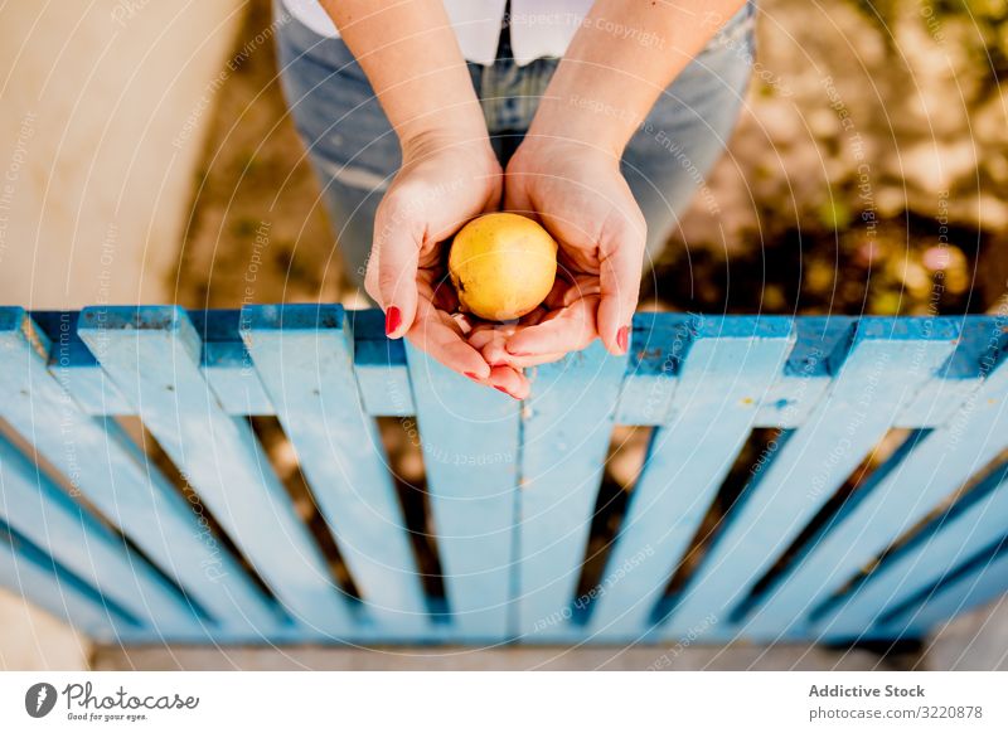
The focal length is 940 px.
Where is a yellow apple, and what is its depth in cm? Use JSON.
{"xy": [502, 266], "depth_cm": 55.4}
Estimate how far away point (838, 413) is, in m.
0.556
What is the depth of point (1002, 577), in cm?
72.9
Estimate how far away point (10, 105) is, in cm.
71.1
